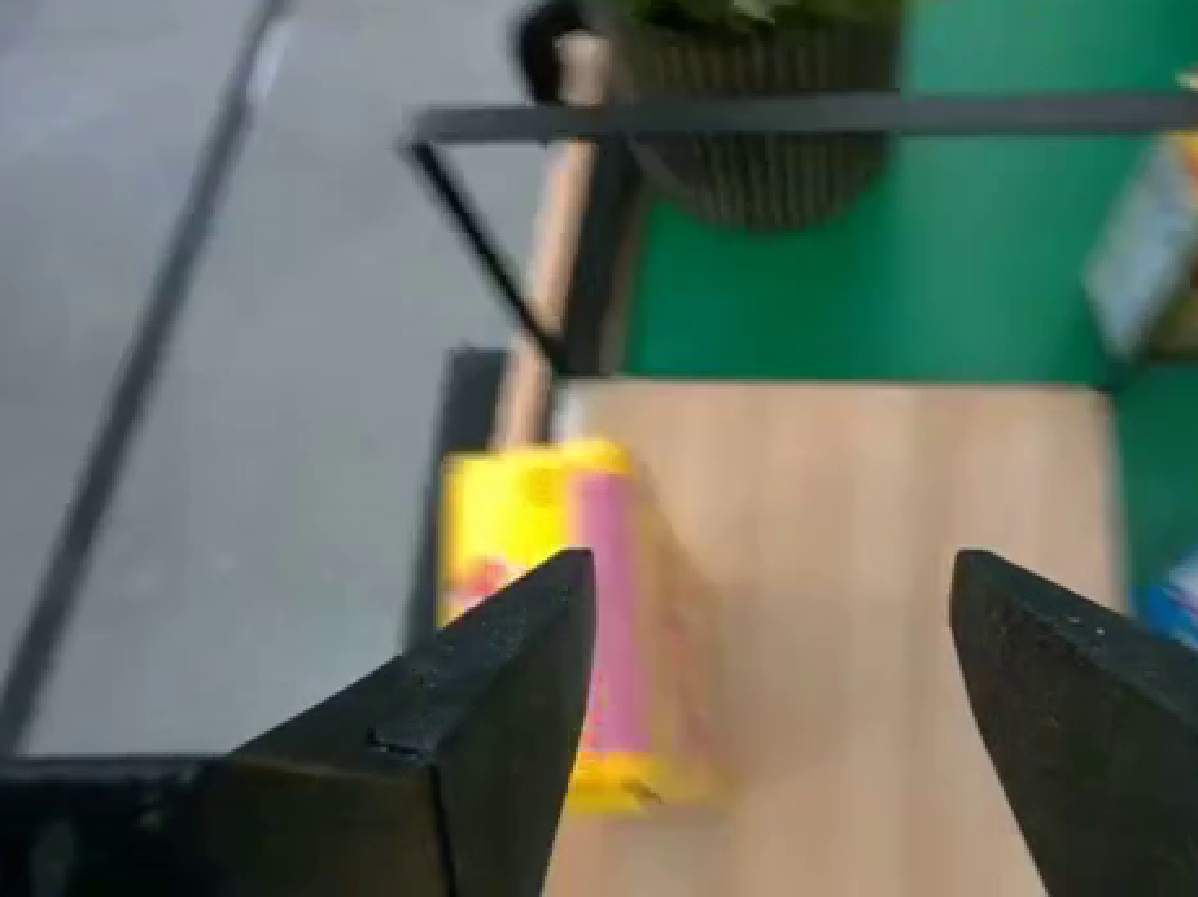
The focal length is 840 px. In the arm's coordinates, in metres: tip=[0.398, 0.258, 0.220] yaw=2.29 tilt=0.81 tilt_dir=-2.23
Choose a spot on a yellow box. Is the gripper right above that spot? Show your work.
Yellow box: at (615, 613)
Spot straight below the gripper: (841, 729)
Gap right in the picture ≈ -0.036 m
Gap up in the picture ≈ 0.009 m
Picture right, in the arm's axes = (cos(yaw), sin(yaw)) = (cos(2.29), sin(2.29)) = (-0.659, 0.752)
Picture up, in the arm's axes = (-sin(yaw), cos(yaw)) = (-0.752, -0.659)
Move = gap right × picture right + gap up × picture up = -0.036 × (-0.659, 0.752) + 0.009 × (-0.752, -0.659) = (0.017, -0.033) m
Goal = tip + move = (0.398, 0.258) + (0.017, -0.033) = (0.415, 0.225) m
Length of the move = √(0.017² + (-0.033)²) = 0.037 m
Lined up (within 0.02 m)? 0.037 ≥ 0.02, so no
